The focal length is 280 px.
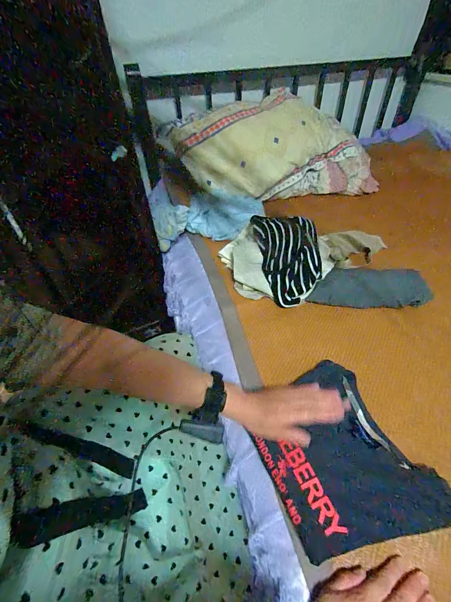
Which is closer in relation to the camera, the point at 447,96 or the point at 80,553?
the point at 80,553

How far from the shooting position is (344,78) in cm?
129.4

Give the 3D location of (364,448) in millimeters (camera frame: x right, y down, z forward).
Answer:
(216, 228, 433)

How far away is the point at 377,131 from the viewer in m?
1.516

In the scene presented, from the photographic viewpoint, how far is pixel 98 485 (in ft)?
1.443

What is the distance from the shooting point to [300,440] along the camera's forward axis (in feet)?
1.385

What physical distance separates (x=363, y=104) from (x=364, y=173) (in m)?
0.656

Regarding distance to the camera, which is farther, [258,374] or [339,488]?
[258,374]

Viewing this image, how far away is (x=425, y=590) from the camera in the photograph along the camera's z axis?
0.344 meters

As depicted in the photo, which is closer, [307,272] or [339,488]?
[339,488]

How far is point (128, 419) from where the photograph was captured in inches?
20.42

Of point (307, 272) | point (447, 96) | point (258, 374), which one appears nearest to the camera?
point (258, 374)

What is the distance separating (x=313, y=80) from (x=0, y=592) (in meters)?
1.747

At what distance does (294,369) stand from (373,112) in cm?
160.3

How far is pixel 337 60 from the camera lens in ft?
3.903

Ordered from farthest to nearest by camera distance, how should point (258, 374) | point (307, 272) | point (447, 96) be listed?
point (447, 96) > point (307, 272) > point (258, 374)

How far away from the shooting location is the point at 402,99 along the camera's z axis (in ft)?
4.439

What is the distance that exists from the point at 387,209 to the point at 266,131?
0.587 m

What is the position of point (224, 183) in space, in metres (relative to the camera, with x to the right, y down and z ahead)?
(-0.003, -0.451, 1.046)

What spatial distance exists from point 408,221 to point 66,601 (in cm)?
135.0

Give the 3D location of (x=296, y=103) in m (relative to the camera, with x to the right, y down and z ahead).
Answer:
(0.270, -0.752, 1.035)

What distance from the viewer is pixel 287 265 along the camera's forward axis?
2.282 ft

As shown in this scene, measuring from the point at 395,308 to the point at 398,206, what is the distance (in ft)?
2.215
